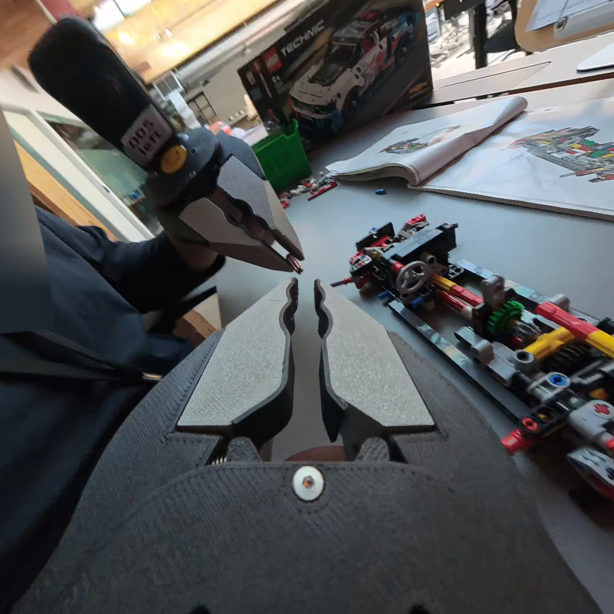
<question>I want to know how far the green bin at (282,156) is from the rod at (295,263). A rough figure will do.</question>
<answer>Around 54 cm</answer>
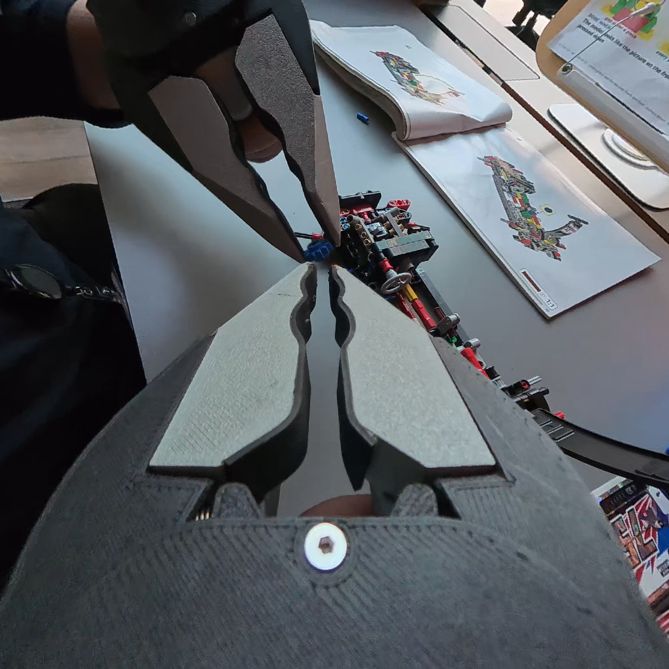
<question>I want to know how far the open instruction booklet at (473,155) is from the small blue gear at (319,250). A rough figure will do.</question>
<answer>Around 36 cm</answer>
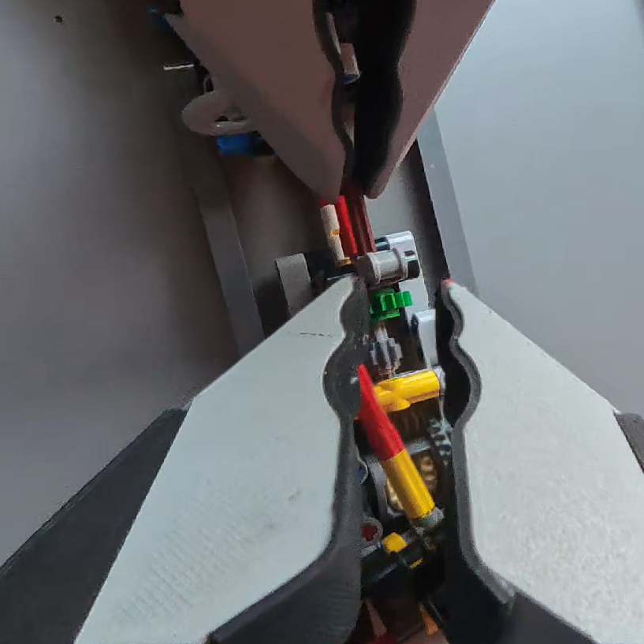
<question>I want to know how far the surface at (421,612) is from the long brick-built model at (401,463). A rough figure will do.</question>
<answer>Around 4 cm</answer>
